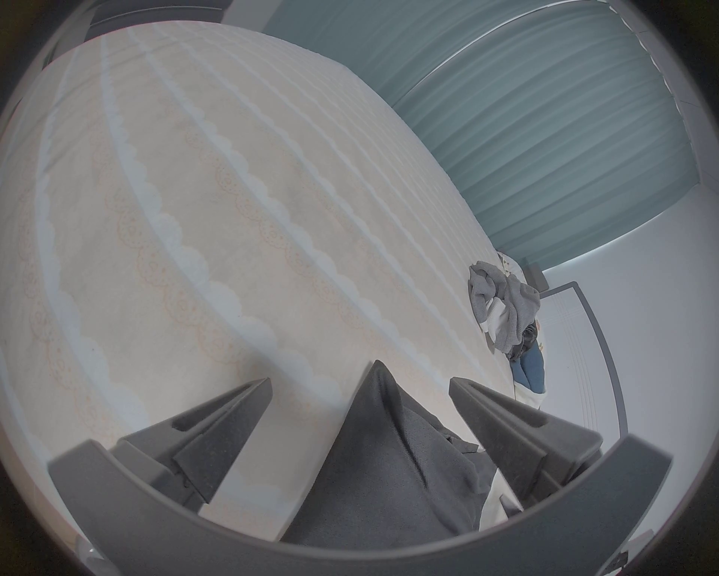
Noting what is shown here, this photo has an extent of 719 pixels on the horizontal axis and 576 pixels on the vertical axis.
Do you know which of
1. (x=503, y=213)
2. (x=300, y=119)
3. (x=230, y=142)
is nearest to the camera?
(x=230, y=142)

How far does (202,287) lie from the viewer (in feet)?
0.299

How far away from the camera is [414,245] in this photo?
0.887ft

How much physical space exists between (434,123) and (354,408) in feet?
5.172

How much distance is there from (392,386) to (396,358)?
0.038m

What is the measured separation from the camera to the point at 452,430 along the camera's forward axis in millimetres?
189

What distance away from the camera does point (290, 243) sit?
14.0cm

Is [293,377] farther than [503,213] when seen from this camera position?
No

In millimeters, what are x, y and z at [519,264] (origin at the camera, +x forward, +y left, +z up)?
(1321, -1343, 199)

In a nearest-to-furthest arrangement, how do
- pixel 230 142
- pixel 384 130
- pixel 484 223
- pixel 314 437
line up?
pixel 314 437 < pixel 230 142 < pixel 384 130 < pixel 484 223

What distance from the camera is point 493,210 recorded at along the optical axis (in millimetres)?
1194

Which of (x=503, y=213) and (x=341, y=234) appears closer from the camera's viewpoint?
(x=341, y=234)

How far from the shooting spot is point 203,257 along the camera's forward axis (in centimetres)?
9.6

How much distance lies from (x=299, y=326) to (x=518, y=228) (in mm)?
1694

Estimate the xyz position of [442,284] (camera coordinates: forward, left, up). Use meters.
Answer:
(0.289, -0.132, 0.005)

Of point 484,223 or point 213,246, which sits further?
point 484,223

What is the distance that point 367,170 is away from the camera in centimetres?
26.6

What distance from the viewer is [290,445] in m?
0.090

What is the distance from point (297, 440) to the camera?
0.095 meters

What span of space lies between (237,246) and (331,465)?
15.2 centimetres

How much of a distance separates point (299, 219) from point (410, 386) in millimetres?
179

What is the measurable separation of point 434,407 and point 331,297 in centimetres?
16.3

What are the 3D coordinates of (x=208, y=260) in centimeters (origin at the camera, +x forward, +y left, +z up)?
(9.8, 8.9, 1.6)
